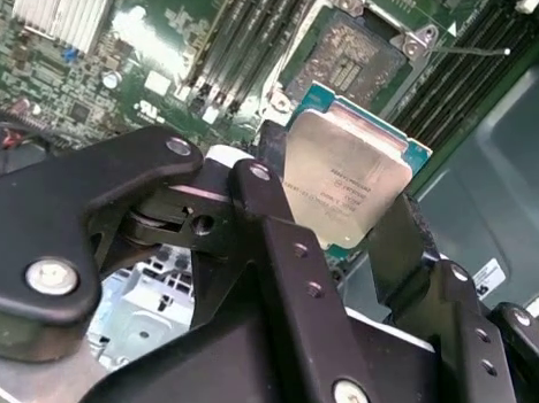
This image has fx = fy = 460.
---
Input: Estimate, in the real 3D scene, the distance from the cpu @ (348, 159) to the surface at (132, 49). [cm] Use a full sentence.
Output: The straight-line distance between the cpu @ (348, 159) and the surface at (132, 49) is 19.3 centimeters.
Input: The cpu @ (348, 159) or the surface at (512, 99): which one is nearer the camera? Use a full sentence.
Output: In the comparison between the cpu @ (348, 159) and the surface at (512, 99), the closer to the camera is the cpu @ (348, 159).
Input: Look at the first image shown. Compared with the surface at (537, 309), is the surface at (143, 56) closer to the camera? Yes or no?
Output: no
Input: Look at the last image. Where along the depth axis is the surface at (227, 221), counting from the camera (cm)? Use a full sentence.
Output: The estimated depth of the surface at (227, 221) from the camera is 10.5 centimeters.
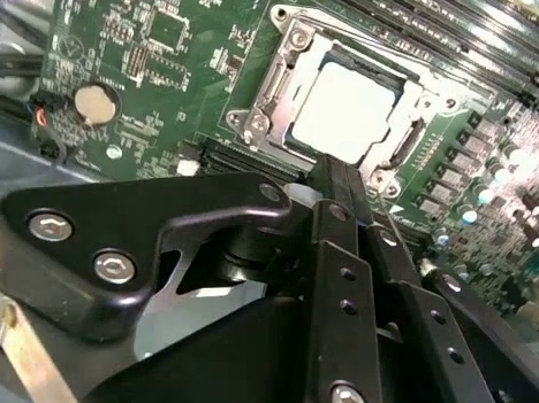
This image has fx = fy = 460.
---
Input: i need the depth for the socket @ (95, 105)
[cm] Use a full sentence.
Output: In this image, the depth of the socket @ (95, 105) is roughly 23.5 centimeters.
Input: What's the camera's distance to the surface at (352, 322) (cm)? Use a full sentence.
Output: From the lens, the surface at (352, 322) is about 7.8 centimeters away.
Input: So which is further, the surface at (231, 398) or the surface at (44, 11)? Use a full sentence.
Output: Checking the surface at (231, 398) against the surface at (44, 11), the farther from the camera turns out to be the surface at (44, 11).
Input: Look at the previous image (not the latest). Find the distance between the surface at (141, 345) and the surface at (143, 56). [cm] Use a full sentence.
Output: As the crow flies, the surface at (141, 345) to the surface at (143, 56) is 18.2 centimeters.
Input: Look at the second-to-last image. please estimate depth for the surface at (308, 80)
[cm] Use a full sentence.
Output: The surface at (308, 80) has a depth from the camera of 27.9 centimeters.
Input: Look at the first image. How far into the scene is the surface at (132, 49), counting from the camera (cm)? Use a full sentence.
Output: The camera is separated from the surface at (132, 49) by 28.3 centimeters.
